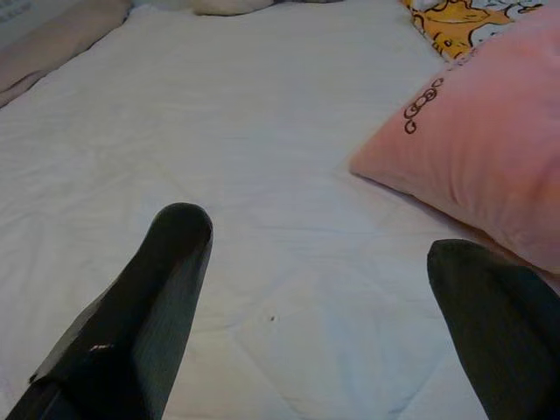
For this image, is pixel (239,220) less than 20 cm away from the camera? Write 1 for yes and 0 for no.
0
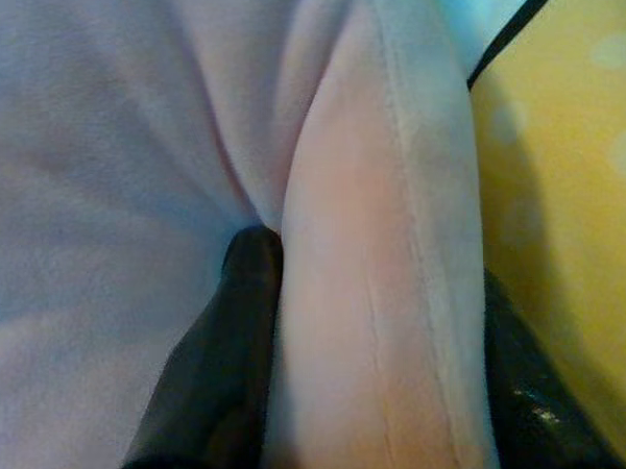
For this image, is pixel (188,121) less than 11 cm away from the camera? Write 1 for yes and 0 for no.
1
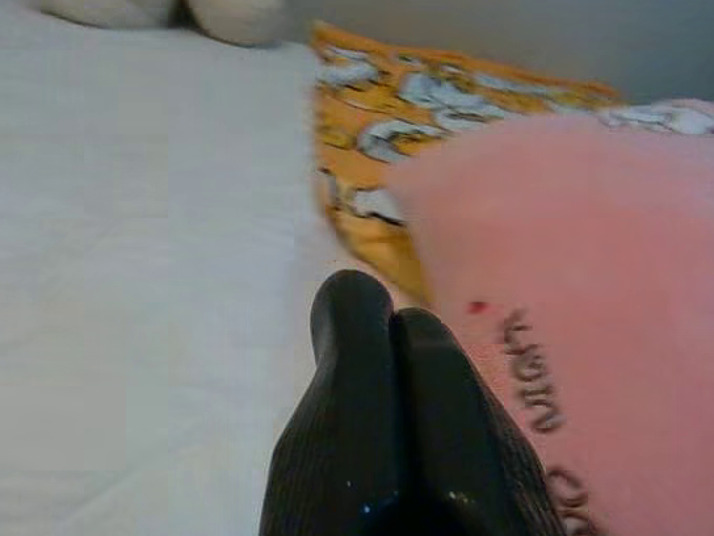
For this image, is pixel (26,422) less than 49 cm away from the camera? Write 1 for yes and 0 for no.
1
